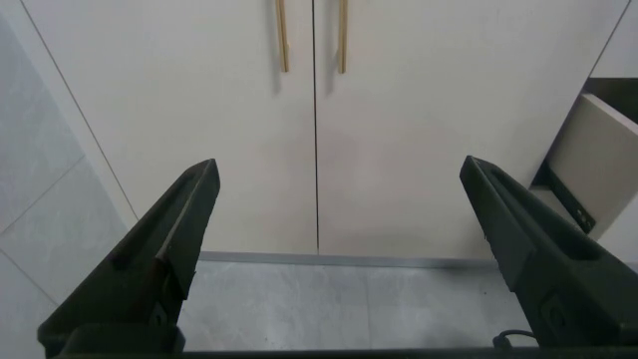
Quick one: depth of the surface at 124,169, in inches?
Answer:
Maybe 24.9 inches.
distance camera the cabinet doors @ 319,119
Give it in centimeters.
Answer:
55.4 centimeters or so.
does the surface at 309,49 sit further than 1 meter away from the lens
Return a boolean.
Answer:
False
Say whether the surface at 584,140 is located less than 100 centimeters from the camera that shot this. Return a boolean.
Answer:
True
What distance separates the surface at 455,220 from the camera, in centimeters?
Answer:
Estimated at 70.6 centimeters.
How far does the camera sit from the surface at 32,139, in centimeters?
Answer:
It's 51.0 centimeters away.
